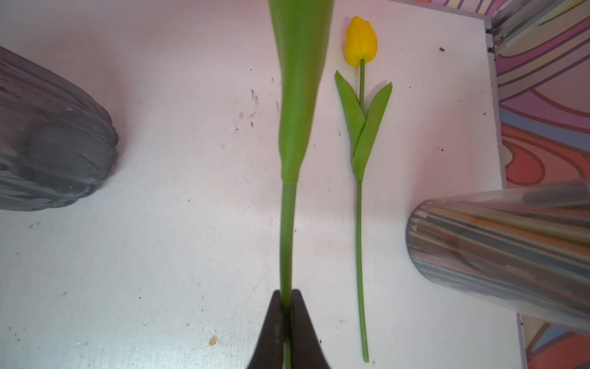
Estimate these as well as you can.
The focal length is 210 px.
When you look at this photo, can you tell me which of the two, the white table at (x=160, y=255) or the grey vase at (x=48, y=137), is positioned farther away from the camera that took it? Answer: the white table
How far does the pencil cup at (x=511, y=249) lie from the point of view of this shot? Use meters. Answer: 0.13 metres
In this photo, does pixel (x=328, y=175) lie less than 0.1 metres from the point the shot was taken from? Return a boolean. Answer: false
